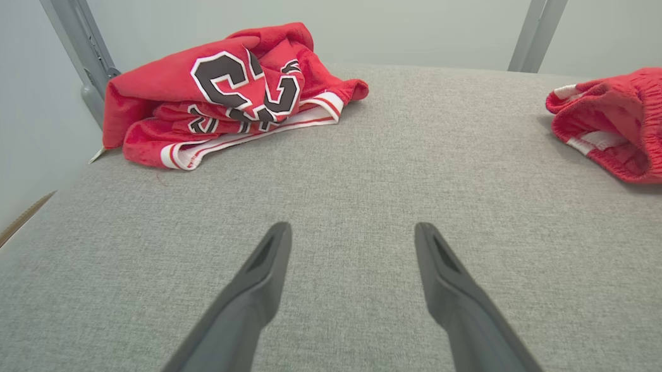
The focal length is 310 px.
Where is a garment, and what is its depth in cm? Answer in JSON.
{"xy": [243, 88], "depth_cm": 25.8}
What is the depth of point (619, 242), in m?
0.21
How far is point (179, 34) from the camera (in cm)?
70.7
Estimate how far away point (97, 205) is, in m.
0.24
